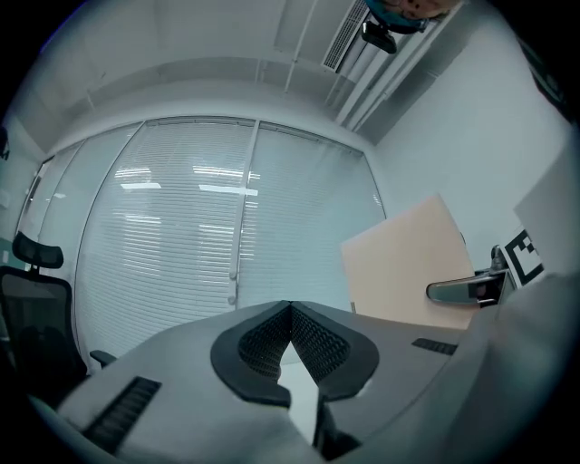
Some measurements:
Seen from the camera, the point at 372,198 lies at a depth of 107.5 cm.
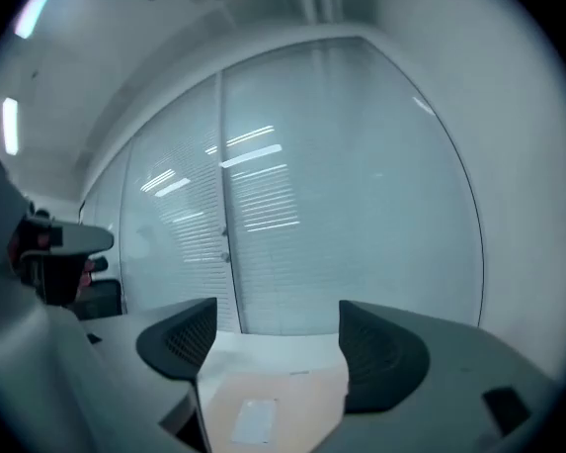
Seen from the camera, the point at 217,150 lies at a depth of 68.5 cm.
